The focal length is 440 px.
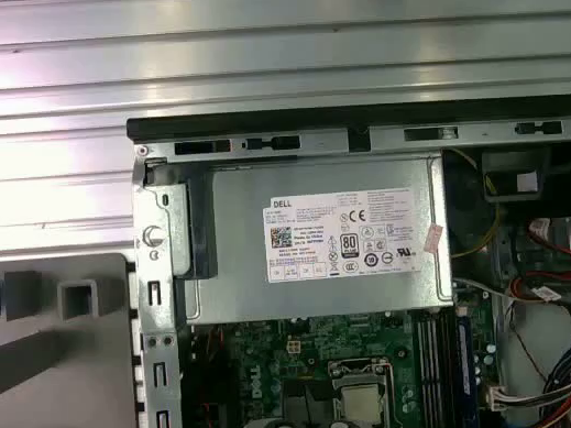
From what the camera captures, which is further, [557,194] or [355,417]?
[355,417]

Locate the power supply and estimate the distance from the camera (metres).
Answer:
(329, 239), 0.221 metres

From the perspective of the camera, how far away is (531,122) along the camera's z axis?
219 mm

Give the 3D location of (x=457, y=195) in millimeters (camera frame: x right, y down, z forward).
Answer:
(148, -16, 379)

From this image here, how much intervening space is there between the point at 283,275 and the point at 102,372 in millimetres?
228

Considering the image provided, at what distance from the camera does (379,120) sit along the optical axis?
0.21 meters

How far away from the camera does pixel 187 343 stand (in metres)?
0.22

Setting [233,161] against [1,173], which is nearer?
[233,161]

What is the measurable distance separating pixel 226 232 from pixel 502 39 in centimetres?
32.9

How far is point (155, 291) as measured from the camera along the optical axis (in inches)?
7.96

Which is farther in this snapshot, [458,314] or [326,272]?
[458,314]

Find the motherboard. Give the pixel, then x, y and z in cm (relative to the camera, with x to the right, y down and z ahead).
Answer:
(357, 371), at (5.9, 13.0, 35.4)

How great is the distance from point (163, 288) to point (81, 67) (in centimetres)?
27.1

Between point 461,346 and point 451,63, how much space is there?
0.798 feet

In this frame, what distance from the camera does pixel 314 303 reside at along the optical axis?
0.718 feet

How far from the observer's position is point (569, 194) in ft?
0.96

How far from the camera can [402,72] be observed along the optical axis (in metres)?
0.39

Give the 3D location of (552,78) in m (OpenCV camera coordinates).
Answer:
(0.238, -0.120, 0.394)

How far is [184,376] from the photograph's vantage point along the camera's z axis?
205 millimetres
